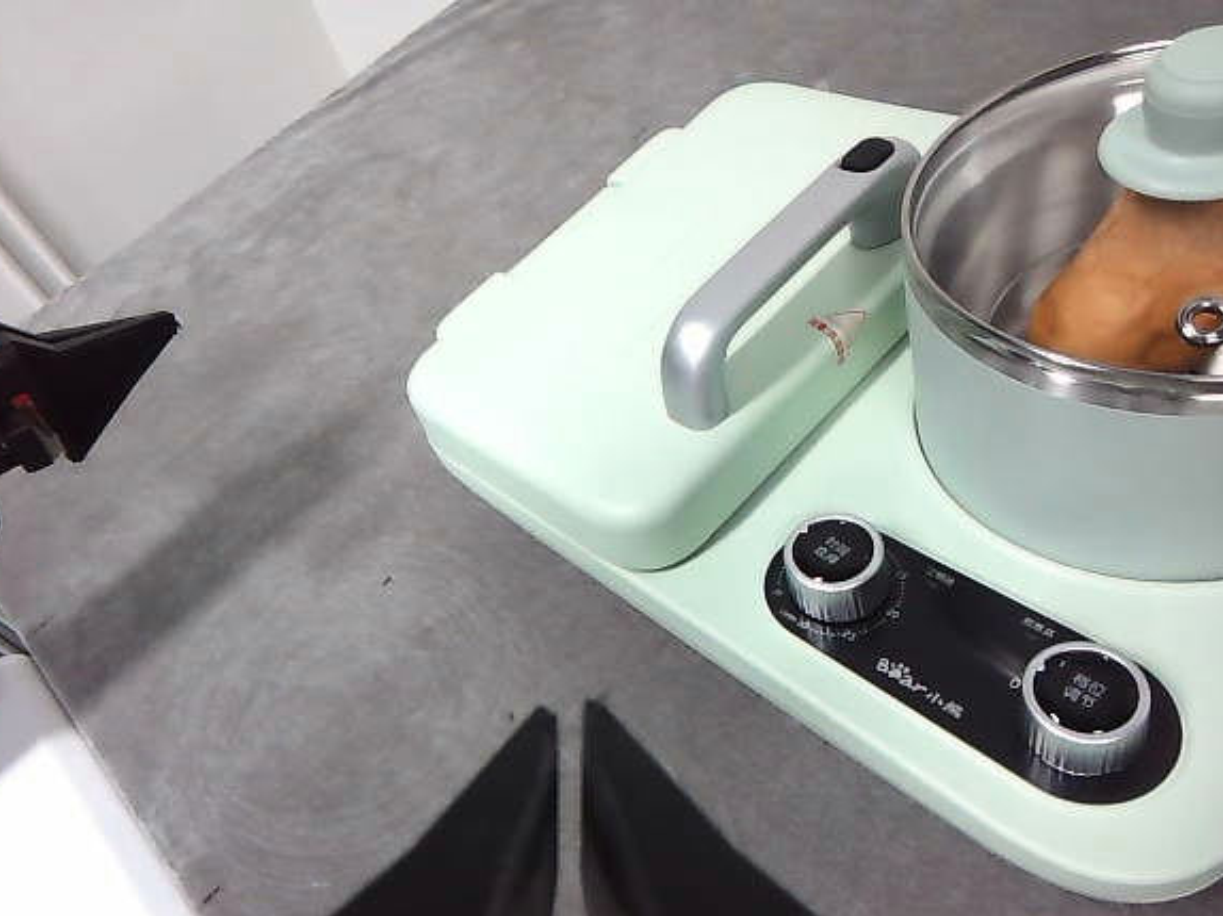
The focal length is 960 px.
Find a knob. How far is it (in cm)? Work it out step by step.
Position in the image: (1085, 693)
Edge pixels: (1086, 642), (1086, 774)
Apparent span = 774 - 642 = 132 px
Physical span: about 3.8 cm
Distance = focal length * physical span / apparent span = 960 * 3.8 / 132 = 27.6 cm
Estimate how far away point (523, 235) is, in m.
0.642
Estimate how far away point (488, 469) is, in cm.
41.3
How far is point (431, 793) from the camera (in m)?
0.405
